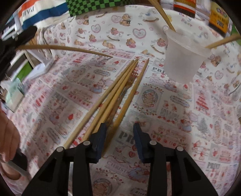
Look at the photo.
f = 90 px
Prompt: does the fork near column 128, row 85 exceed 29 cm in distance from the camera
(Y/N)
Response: N

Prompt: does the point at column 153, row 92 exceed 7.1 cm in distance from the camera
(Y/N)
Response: Y

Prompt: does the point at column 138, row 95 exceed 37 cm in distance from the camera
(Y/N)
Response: N

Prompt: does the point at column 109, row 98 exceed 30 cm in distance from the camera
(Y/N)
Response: N

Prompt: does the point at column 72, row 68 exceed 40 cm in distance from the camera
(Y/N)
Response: N

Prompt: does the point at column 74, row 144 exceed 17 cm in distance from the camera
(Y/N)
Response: N

